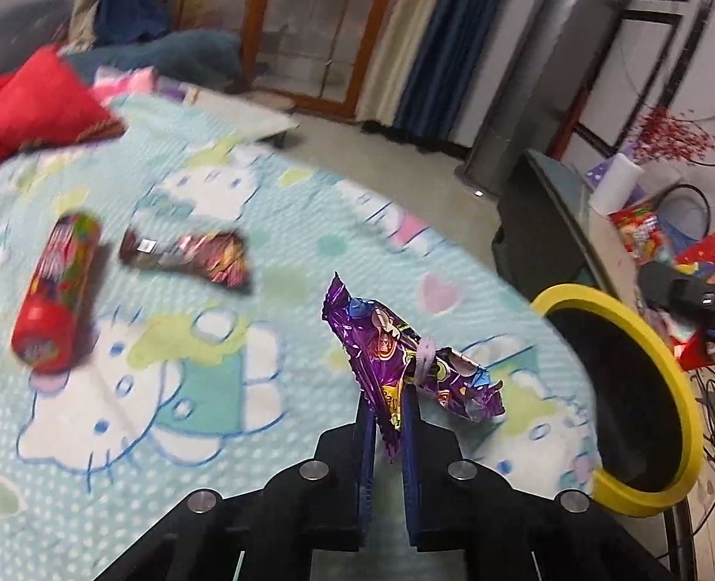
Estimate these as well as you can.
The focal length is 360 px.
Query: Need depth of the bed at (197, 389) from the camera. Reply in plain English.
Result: Along the camera's viewing axis, the bed at (197, 389) is 0.137 m out.
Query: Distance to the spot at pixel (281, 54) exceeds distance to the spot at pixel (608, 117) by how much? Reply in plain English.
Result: Relative to the spot at pixel (608, 117), the spot at pixel (281, 54) is further back by 0.772 m.
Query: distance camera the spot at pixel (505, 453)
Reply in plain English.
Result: The spot at pixel (505, 453) has a depth from the camera of 0.142 m.
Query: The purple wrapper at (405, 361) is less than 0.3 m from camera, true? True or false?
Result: true
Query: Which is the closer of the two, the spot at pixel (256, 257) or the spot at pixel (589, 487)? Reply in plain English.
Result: Looking at the spot at pixel (256, 257) and the spot at pixel (589, 487), the camera sits closer to the spot at pixel (589, 487).
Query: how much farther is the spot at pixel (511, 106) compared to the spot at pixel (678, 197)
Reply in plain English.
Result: With the spot at pixel (678, 197) set to zero depth, the spot at pixel (511, 106) sits at 0.712 m.
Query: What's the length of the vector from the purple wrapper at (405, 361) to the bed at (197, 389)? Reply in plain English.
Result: Taking depth into account, the purple wrapper at (405, 361) and the bed at (197, 389) are 0.088 m apart.
